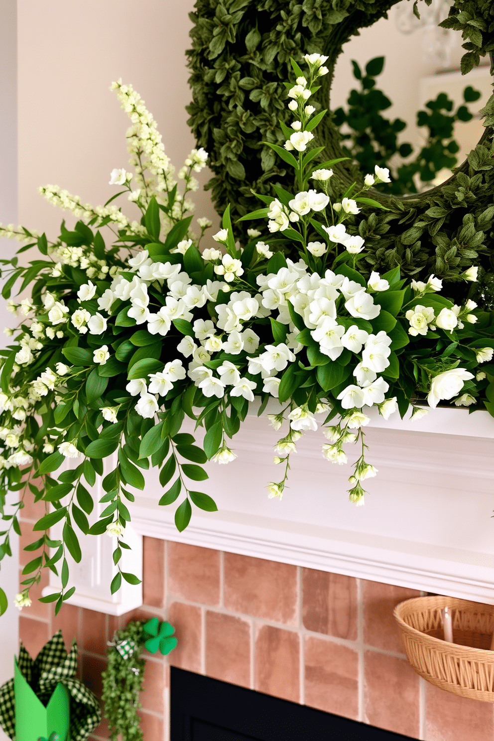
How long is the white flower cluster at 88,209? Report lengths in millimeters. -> Maybe 200 millimeters.
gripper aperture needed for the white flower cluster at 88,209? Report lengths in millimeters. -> About 32 millimeters across.
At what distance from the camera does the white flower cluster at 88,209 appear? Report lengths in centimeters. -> 158.1 centimeters from the camera.
